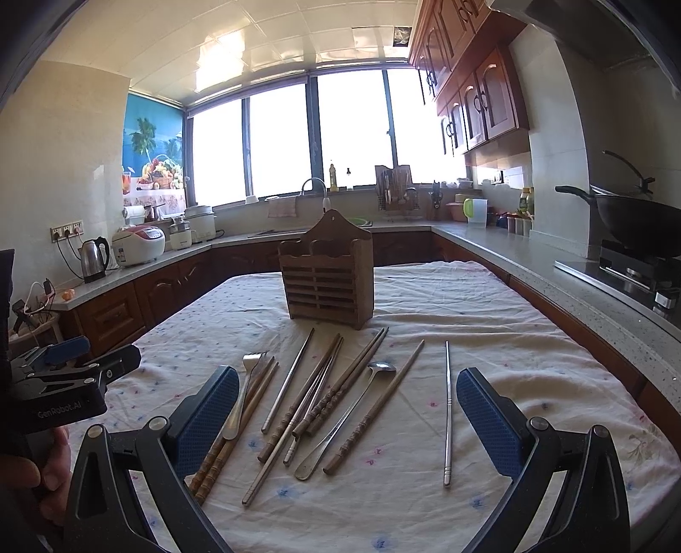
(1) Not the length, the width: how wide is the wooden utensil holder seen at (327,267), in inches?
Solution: 6.1 in.
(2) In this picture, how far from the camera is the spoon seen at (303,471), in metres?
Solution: 0.169 m.
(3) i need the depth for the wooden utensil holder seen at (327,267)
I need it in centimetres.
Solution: 39.5 cm.
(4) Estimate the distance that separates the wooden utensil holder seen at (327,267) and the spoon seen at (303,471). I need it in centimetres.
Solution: 28.7 cm.
